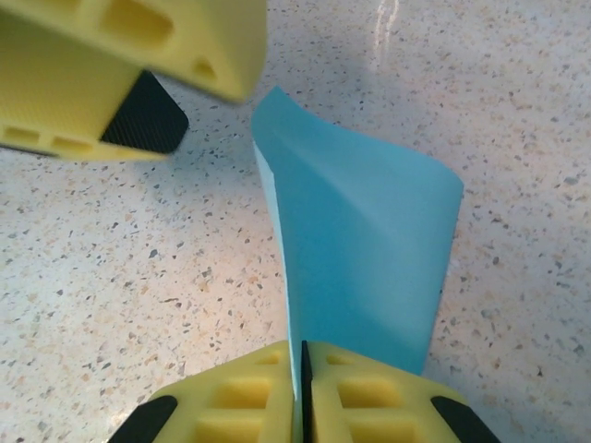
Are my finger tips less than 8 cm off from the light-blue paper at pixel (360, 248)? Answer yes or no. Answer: yes
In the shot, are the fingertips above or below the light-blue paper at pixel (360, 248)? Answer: below
